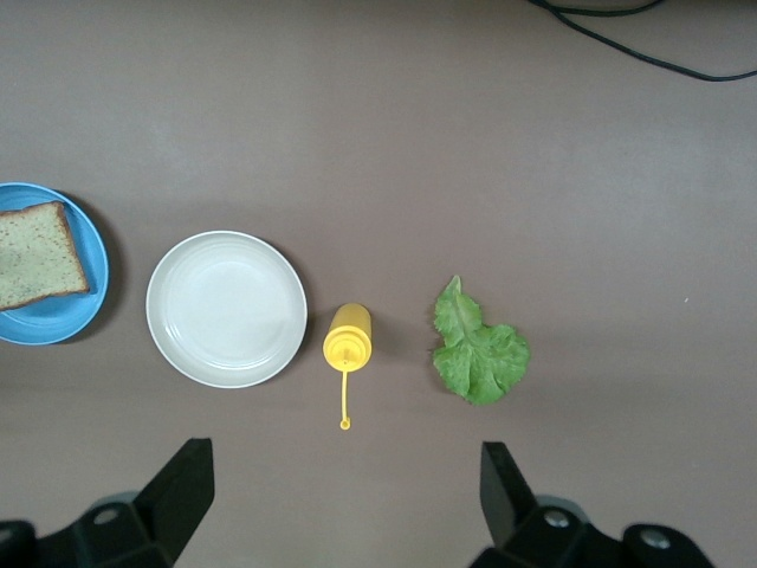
[request] To bring the leaf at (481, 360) horizontally closer to the yellow squeeze bottle at (348, 337), is moving it leftward in the image the wrong way?
[reply] no
[request] If the photo were rotated 180 degrees, which side of the leaf would the yellow squeeze bottle at (348, 337) be on, left or right?
[reply] right
